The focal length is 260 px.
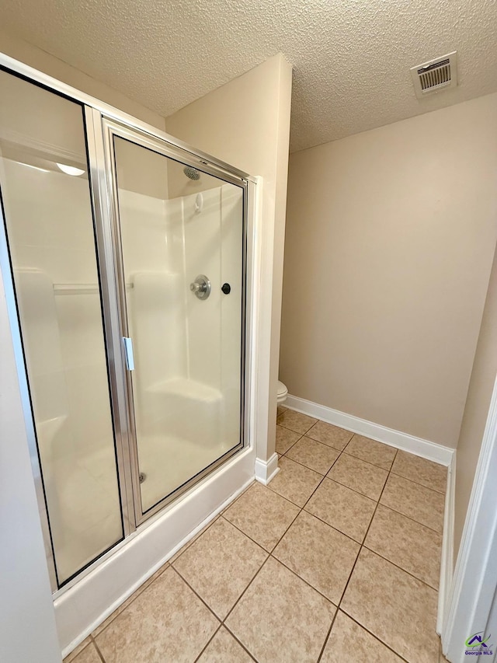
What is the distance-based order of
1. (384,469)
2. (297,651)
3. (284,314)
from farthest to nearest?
(284,314) → (384,469) → (297,651)

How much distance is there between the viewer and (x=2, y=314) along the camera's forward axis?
568mm

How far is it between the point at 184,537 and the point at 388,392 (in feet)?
5.31

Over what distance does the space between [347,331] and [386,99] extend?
4.75 feet

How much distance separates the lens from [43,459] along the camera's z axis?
92cm

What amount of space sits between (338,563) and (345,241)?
1935mm

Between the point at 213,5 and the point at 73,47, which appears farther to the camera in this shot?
the point at 73,47

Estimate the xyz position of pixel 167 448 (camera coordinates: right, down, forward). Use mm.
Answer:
(-485, 701, 1565)

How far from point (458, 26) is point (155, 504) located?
2.37 m

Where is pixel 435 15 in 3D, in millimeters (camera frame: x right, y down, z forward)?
(723, -1224, 1015)

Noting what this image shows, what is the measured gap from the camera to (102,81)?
146cm

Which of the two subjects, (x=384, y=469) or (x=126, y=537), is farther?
(x=384, y=469)

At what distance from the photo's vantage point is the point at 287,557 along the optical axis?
3.87 feet

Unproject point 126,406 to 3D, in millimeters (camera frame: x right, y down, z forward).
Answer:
(-487, 298, 1049)

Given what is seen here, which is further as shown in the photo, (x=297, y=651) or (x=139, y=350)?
(x=139, y=350)

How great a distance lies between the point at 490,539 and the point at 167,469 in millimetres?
1299

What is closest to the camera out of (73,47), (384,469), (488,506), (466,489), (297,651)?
(488,506)

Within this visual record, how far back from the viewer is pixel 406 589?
1066 millimetres

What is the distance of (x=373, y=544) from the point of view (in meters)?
1.25

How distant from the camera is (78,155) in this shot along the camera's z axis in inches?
39.3

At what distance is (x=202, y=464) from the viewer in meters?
1.44

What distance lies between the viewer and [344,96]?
1487 mm

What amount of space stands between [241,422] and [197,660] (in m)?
0.93
